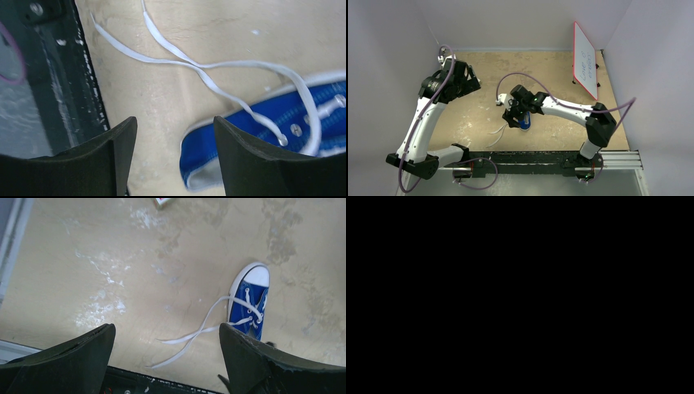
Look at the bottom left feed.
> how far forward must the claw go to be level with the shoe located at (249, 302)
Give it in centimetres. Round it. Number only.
19
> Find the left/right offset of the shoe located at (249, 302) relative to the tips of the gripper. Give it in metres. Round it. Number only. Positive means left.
-0.18
